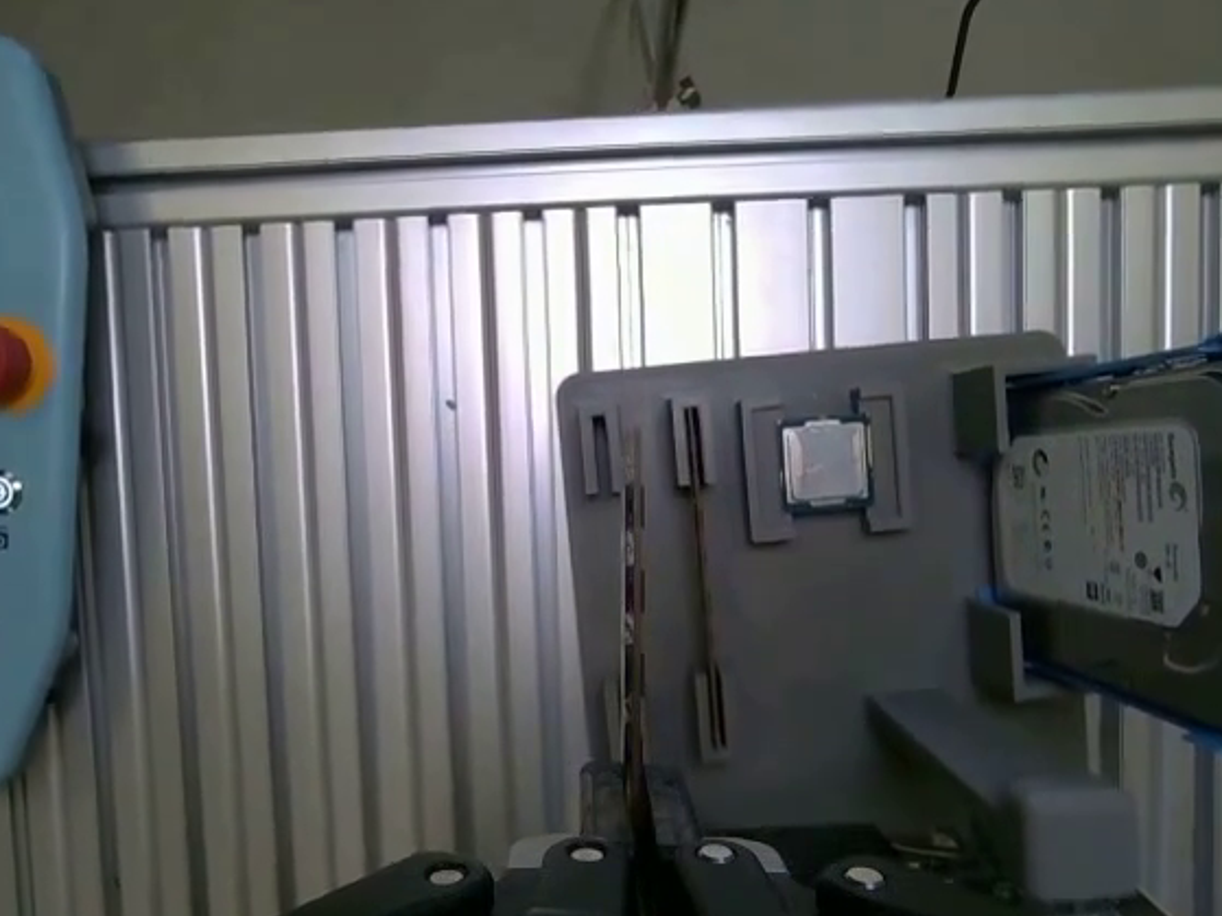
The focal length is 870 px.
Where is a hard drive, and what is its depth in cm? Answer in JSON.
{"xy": [1129, 482], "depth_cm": 25.7}
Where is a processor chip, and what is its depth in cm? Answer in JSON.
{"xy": [823, 449], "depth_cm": 33.8}
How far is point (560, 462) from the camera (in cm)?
36.0
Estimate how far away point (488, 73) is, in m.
0.961
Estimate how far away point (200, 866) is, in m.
0.378
